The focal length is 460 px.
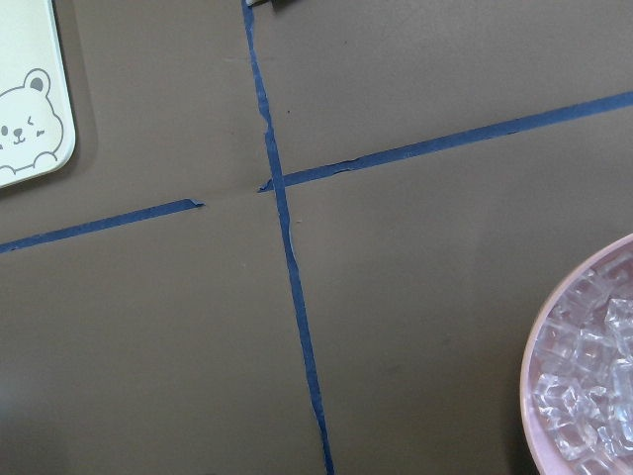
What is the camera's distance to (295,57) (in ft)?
1.289

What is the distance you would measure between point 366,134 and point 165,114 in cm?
19.1

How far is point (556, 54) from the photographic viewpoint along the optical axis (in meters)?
0.339

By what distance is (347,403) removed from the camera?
0.384 meters

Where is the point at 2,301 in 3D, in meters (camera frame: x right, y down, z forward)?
(-0.333, 0.069, 0.482)

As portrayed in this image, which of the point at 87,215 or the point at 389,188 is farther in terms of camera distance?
the point at 87,215

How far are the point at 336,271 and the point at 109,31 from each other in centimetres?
32.1

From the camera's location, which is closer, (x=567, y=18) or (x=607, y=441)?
(x=607, y=441)

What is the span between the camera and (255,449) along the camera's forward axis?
40.6 centimetres

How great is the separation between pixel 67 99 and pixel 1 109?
0.086 m

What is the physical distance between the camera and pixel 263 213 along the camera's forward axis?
1.319 feet

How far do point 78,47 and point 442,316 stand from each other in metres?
0.429

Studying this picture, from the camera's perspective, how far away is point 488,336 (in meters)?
0.353

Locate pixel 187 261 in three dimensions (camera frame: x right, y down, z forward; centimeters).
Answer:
(-12.0, 2.4, 42.3)

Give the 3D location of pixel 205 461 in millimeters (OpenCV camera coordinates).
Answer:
(-103, 207, 420)

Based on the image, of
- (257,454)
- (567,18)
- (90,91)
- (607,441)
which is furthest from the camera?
(90,91)

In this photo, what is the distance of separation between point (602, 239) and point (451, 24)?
199mm

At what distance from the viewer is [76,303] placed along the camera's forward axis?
0.456m

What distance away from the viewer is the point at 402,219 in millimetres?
370

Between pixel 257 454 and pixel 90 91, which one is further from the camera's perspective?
pixel 90 91

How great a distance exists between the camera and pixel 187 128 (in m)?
0.421

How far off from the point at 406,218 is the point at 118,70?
309 mm

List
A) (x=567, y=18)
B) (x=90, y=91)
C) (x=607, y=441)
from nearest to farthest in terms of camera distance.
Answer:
(x=607, y=441), (x=567, y=18), (x=90, y=91)
